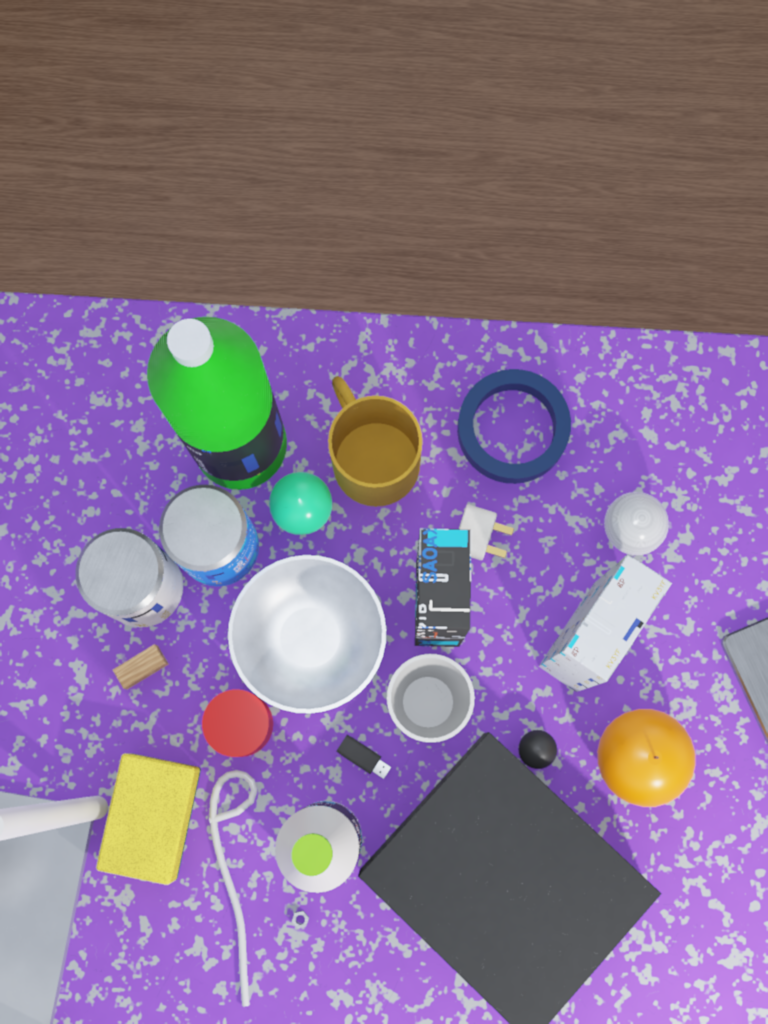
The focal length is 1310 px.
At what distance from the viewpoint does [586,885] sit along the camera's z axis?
42.47 inches

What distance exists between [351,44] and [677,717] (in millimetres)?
1453

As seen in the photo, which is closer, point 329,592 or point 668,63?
point 329,592

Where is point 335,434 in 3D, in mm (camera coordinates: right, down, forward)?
(-43, -69, 1154)

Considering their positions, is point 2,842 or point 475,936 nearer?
point 475,936

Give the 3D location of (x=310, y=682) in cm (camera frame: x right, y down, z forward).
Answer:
(-6.6, 15.3, 117.1)

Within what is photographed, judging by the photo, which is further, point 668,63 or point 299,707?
point 668,63

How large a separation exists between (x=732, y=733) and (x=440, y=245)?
46.35 inches

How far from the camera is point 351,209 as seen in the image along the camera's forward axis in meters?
2.15

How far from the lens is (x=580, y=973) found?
1.07 m

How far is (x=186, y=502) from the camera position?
1.10m

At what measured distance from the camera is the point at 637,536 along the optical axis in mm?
1147

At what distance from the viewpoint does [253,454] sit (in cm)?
110.2

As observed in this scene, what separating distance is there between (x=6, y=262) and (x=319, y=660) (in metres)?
1.23

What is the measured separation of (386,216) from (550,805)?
1.29m

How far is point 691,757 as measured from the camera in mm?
1102

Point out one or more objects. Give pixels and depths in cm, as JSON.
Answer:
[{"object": "plug", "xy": [362, 756], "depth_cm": 115.7}]

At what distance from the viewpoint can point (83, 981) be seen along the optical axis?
113.2 centimetres
